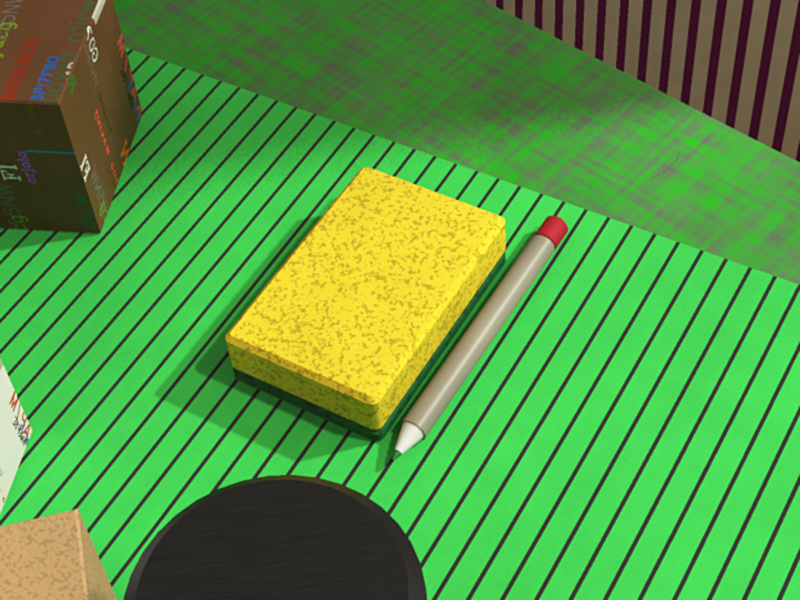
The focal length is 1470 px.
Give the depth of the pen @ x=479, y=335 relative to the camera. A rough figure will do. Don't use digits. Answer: five hundred twenty-seven millimetres
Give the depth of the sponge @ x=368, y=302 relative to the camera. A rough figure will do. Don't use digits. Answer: five hundred twenty millimetres
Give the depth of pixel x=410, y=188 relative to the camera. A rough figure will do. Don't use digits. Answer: five hundred fifty-five millimetres
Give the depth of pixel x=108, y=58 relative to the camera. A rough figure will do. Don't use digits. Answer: five hundred eighty millimetres
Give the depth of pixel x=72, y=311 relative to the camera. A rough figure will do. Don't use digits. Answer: five hundred fifty-nine millimetres
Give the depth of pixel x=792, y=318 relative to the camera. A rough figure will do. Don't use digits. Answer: five hundred thirty-five millimetres
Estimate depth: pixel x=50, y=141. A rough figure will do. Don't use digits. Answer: five hundred forty-six millimetres
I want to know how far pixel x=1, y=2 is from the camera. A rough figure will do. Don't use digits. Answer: five hundred seventy millimetres
